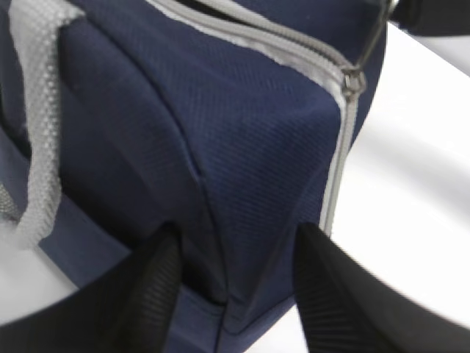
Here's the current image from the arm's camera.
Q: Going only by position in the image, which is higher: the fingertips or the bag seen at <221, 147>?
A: The bag seen at <221, 147> is higher in the image.
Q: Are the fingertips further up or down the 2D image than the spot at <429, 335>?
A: The fingertips are further up in the 2D image.
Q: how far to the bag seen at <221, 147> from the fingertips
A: The separation between the fingertips and the bag seen at <221, 147> measures 0.050 meters.
